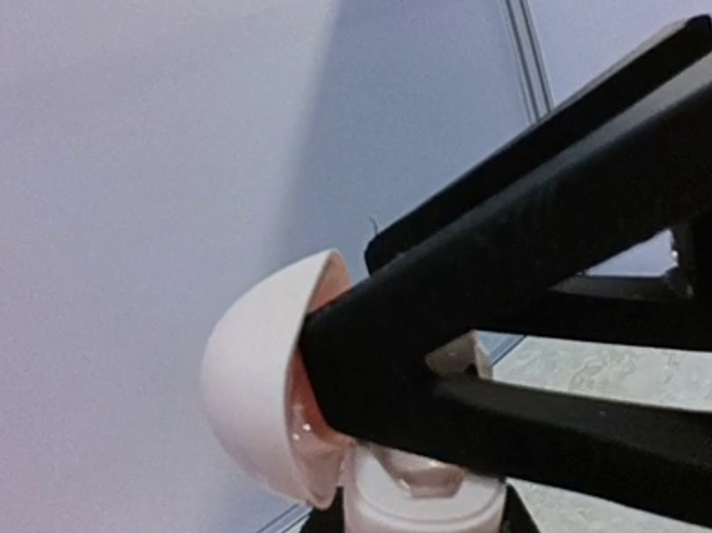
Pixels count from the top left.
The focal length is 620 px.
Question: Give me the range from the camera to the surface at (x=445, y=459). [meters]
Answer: The surface at (x=445, y=459) sits about 0.071 m away.

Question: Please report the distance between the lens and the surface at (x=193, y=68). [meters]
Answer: Roughly 0.575 m from the viewpoint.

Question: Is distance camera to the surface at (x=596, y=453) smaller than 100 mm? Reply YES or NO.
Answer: YES.

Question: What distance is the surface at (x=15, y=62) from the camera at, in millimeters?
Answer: 470 mm, roughly.

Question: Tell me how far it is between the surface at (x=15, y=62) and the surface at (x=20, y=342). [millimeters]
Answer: Close to 244 mm.

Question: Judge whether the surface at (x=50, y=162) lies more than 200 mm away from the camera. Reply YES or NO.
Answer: YES.

